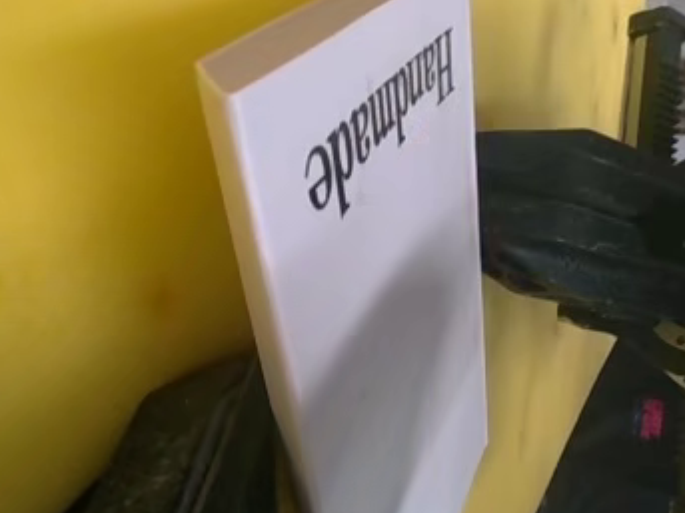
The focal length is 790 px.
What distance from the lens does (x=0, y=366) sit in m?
0.065

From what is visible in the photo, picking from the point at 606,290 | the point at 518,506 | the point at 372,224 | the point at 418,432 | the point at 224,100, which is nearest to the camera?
the point at 224,100

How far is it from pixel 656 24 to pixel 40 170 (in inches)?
6.67

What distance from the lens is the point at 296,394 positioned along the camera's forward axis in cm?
7.2

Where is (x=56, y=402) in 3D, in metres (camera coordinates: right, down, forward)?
(-0.024, 0.012, 0.069)

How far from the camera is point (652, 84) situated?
0.629 ft

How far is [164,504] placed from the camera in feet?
0.200

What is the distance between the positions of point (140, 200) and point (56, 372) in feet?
0.056

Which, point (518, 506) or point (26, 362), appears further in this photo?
point (518, 506)

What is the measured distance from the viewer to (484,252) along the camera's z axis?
13.5 cm

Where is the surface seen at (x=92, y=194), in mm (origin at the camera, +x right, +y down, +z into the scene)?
(-21, -5, 70)

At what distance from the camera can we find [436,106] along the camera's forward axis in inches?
3.83

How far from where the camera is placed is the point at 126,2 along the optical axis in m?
0.072

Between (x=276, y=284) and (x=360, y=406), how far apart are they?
0.022 m

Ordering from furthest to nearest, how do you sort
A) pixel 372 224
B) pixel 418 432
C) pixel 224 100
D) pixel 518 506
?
1. pixel 518 506
2. pixel 418 432
3. pixel 372 224
4. pixel 224 100

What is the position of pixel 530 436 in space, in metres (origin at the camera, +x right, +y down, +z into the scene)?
(0.057, 0.055, 0.231)

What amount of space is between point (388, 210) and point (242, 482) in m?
0.034

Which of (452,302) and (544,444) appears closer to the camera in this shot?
(452,302)

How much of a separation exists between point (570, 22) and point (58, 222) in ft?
0.686

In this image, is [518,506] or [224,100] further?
[518,506]

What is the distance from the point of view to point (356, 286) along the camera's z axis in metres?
0.081

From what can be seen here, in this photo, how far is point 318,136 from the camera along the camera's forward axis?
0.069 m
